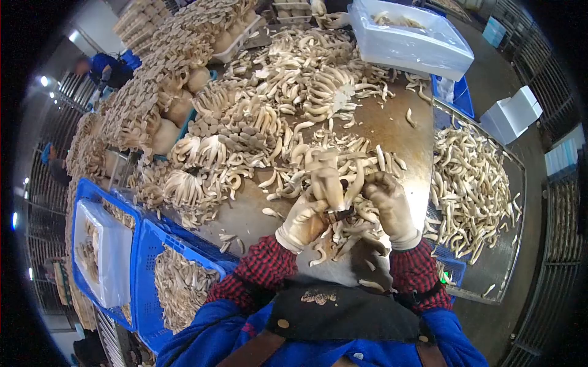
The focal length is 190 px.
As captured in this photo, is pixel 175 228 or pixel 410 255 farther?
pixel 175 228

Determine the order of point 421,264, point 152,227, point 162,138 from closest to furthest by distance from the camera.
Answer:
point 421,264, point 152,227, point 162,138

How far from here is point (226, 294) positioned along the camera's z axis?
29.9cm

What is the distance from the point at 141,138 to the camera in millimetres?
392

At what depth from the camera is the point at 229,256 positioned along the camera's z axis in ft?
1.80

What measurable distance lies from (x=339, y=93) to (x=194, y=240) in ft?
2.24

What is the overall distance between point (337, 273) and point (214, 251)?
39.6 cm

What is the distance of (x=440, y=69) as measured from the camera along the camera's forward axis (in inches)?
16.28

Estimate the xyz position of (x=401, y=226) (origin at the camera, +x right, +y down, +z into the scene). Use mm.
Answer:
(166, 58, 280)

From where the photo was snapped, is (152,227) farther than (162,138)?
No

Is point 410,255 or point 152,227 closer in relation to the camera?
point 410,255

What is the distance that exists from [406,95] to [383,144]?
25.8 cm

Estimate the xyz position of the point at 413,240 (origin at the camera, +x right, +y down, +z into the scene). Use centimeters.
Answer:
(19.3, 8.4, 27.9)

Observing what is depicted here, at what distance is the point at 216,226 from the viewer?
1.867 feet

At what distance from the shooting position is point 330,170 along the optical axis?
0.30m

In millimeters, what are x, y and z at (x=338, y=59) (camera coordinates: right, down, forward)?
(141, -505, 580)

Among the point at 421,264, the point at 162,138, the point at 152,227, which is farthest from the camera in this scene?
the point at 162,138

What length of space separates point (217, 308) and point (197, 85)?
0.77m

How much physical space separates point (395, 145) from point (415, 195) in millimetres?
167

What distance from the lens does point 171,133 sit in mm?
560

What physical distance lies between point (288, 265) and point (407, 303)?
0.825 ft

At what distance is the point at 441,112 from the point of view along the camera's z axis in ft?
2.14

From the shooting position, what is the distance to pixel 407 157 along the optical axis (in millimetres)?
512
